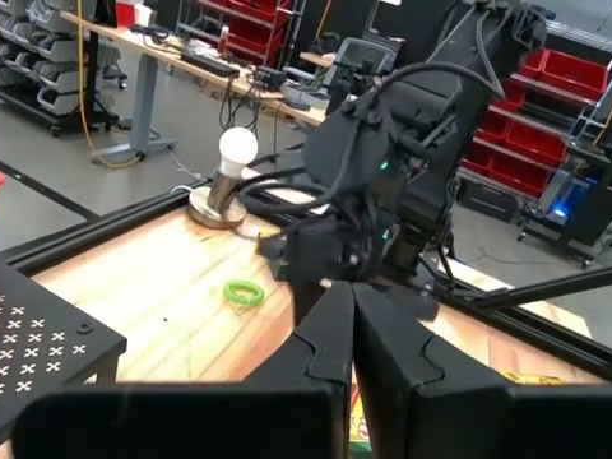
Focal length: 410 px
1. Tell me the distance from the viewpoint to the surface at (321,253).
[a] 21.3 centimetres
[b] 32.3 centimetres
b
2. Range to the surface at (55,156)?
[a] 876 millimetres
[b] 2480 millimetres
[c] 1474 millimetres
b
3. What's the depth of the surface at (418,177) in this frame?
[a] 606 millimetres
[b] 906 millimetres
a
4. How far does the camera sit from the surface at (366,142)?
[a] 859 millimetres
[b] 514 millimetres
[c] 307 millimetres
c
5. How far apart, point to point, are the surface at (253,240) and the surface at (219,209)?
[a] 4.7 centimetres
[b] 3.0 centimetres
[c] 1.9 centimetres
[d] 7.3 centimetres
d
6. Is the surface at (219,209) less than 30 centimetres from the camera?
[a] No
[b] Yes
a
